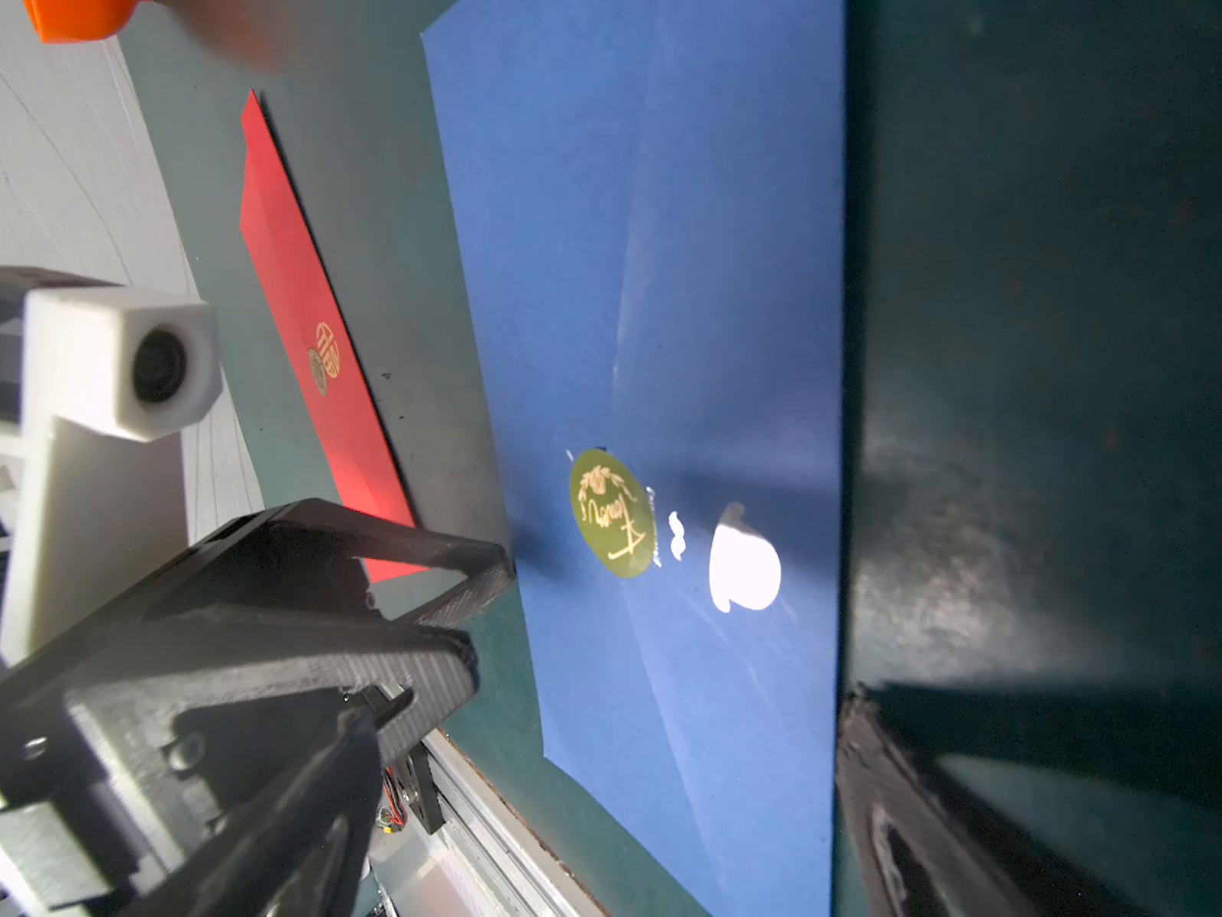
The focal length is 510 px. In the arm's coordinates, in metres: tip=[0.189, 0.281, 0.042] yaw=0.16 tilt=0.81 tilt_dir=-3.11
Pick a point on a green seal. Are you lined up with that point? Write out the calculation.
Green seal: at (610, 501)
Going straight down, the gripper lands at: (711, 650)
Error right in the picture ~ -0.031 m
Error up in the picture ~ 0.024 m
Picture right, in the arm's axes = (cos(yaw), sin(yaw)) = (cos(0.16), sin(0.16)) = (0.987, 0.159)
Picture up, in the arm's axes = (-sin(yaw), cos(yaw)) = (-0.159, 0.987)
Move = error right * picture right + error up * picture up = -0.031 * (0.987, 0.159) + 0.024 * (-0.159, 0.987) = (-0.034, 0.019) m
Goal = tip + move = (0.189, 0.281) + (-0.034, 0.019) = (0.155, 0.300) m
Length of the move = sqrt((-0.034)**2 + 0.019**2) = 0.039 m
Lined up (within 0.02 m)? 0.039 >= 0.02, so no
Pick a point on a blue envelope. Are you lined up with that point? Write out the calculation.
Blue envelope: at (641, 125)
Going straight down, the gripper lands at: (711, 650)
Error right in the picture ~ -0.023 m
Error up in the picture ~ 0.100 m
Picture right, in the arm's axes = (cos(yaw), sin(yaw)) = (cos(0.16), sin(0.16)) = (0.987, 0.159)
Picture up, in the arm's axes = (-sin(yaw), cos(yaw)) = (-0.159, 0.987)
Move = error right * picture right + error up * picture up = -0.023 * (0.987, 0.159) + 0.100 * (-0.159, 0.987) = (-0.039, 0.095) m
Goal = tip + move = (0.189, 0.281) + (-0.039, 0.095) = (0.150, 0.376) m
Length of the move = sqrt((-0.039)**2 + 0.095**2) = 0.103 m
Lined up (within 0.02 m)? 0.103 >= 0.02, so no
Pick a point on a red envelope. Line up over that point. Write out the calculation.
Red envelope: at (274, 227)
Going straight down, the gripper lands at: (711, 650)
Error right in the picture ~ -0.273 m
Error up in the picture ~ 0.086 m
Picture right, in the arm's axes = (cos(yaw), sin(yaw)) = (cos(0.16), sin(0.16)) = (0.987, 0.159)
Picture up, in the arm's axes = (-sin(yaw), cos(yaw)) = (-0.159, 0.987)
Move = error right * picture right + error up * picture up = -0.273 * (0.987, 0.159) + 0.086 * (-0.159, 0.987) = (-0.283, 0.041) m
Goal = tip + move = (0.189, 0.281) + (-0.283, 0.041) = (-0.094, 0.322) m
Length of the move = sqrt((-0.283)**2 + 0.041**2) = 0.286 m
Lined up before the move (within 0.02 m)? 0.286 >= 0.02, so no
